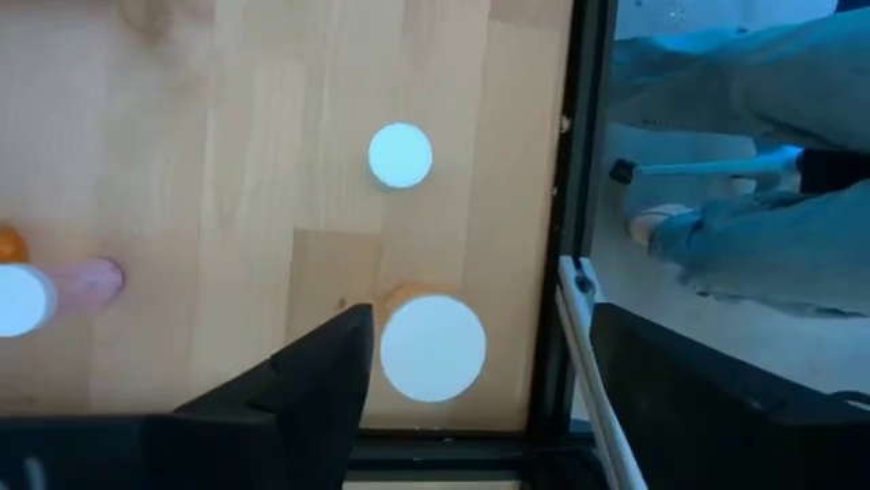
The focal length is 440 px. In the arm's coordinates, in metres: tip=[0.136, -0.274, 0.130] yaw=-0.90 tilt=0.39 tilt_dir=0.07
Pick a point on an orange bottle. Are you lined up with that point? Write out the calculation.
Orange bottle: at (431, 345)
Going straight down, the gripper lands at: (422, 290)
Offset right in the image ≈ 0.003 m
Offset up in the image ≈ -0.023 m
Image right, in the arm's axes = (cos(yaw), sin(yaw)) = (cos(-0.90), sin(-0.90)) = (0.622, -0.783)
Image up, in the arm's axes = (-sin(yaw), cos(yaw)) = (0.783, 0.622)
Move = offset right × image right + offset up × image up = 0.003 × (0.622, -0.783) + (-0.023) × (0.783, 0.622) = (-0.016, -0.017) m
Target = tip + move = (0.136, -0.274) + (-0.016, -0.017) = (0.120, -0.291) m
Length of the move = √((-0.016)² + (-0.017)²) = 0.023 m
Lined up (within 0.02 m)? 0.023 ≥ 0.02, so no
